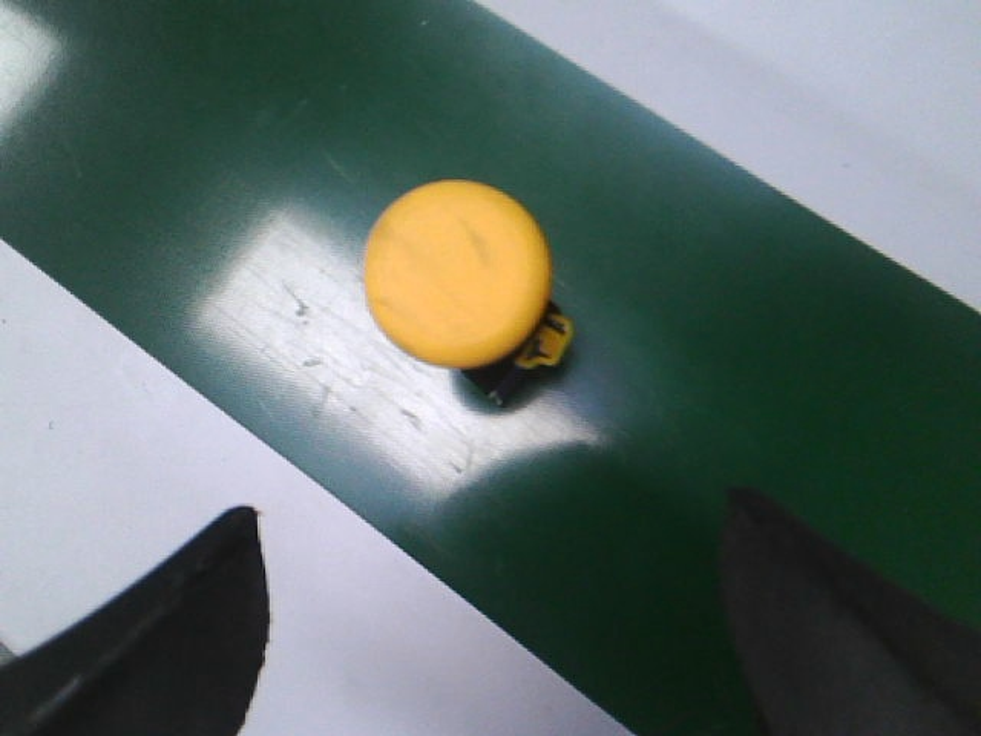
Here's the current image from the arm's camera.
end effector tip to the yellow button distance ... 4.7 cm
